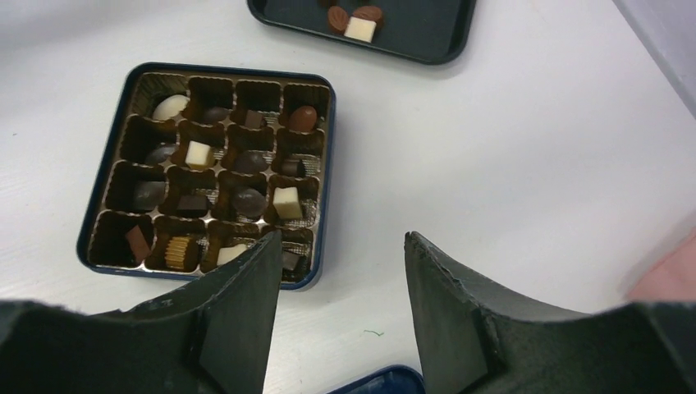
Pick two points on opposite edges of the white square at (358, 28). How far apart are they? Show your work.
True size ≈ 2.8 cm
Opposite edges: (348, 26), (373, 32)
Size in pixels = √((373 - 348)² + (32 - 26)²) = 26 px
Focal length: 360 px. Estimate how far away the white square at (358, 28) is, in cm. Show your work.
Depth = focal length · true size / size in pixels = 360 · 2.8 / 26 = 38.8 cm
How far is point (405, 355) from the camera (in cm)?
30.0
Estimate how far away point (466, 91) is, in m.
0.374
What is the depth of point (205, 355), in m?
0.068
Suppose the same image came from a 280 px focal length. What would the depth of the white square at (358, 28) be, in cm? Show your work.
Depth = focal length · true size / size in pixels = 280 · 2.8 / 26 = 30.2 cm
